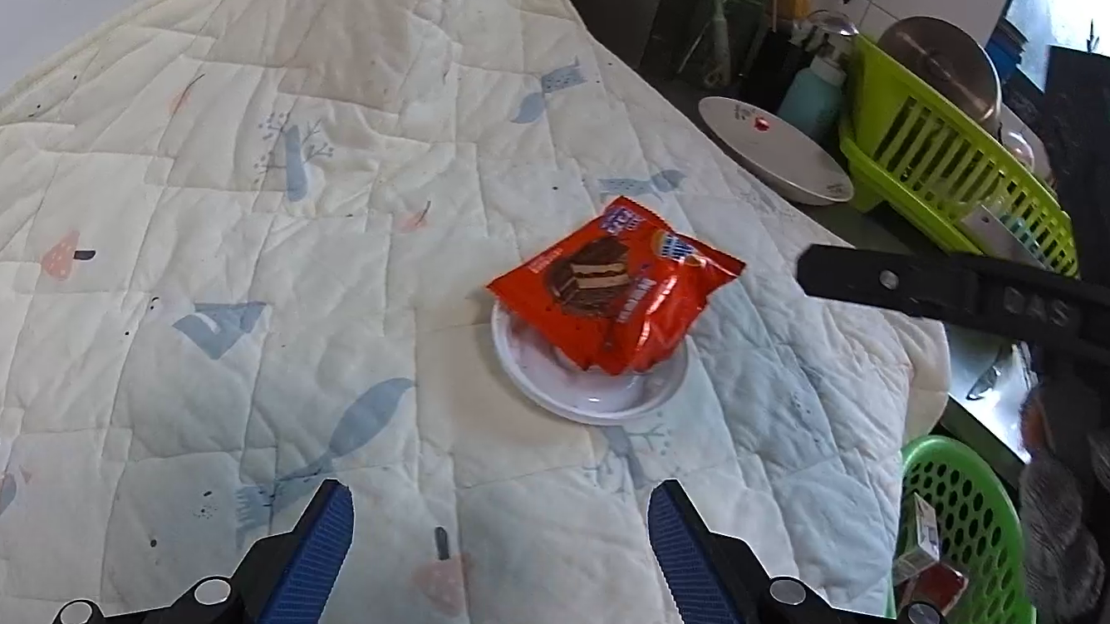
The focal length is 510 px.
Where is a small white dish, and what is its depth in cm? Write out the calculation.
Pixel: (582, 393)
Edge pixels: (497, 357), (680, 388)
Size in pixels = sqrt((680 - 497)^2 + (388 - 357)^2) = 186 px
True size: about 8.5 cm
Distance from the camera = focal length * true size / size in pixels = 510 * 8.5 / 186 = 23.3 cm
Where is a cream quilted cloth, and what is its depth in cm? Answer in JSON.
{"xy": [250, 235], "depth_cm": 25.6}
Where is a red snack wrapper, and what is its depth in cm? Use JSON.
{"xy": [616, 302], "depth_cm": 23.1}
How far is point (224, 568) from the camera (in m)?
0.161
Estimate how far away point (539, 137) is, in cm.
35.1
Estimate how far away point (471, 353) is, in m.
0.241
